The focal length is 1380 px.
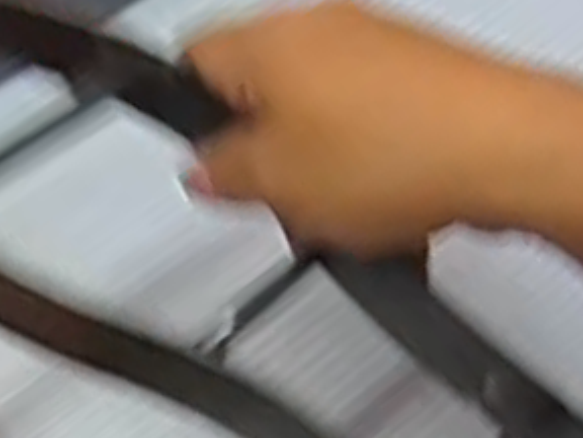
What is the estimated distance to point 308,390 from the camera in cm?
44.8

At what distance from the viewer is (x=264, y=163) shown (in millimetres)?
382

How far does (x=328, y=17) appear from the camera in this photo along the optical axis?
39.0 cm

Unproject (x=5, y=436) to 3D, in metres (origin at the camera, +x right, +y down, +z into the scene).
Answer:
(-0.093, 0.071, 0.459)

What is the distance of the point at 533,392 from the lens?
0.392 meters

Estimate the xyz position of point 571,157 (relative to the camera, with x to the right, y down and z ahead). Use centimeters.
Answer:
(7.1, -1.6, 34.7)

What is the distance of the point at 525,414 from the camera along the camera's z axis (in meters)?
0.395

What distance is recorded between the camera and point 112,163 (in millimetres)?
501

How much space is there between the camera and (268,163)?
0.381m

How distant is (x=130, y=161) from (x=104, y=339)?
0.142 meters

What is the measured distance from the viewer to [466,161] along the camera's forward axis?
14.01 inches

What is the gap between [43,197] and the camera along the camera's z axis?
49.8cm

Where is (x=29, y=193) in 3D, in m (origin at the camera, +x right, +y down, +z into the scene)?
(-0.091, -0.008, 0.499)
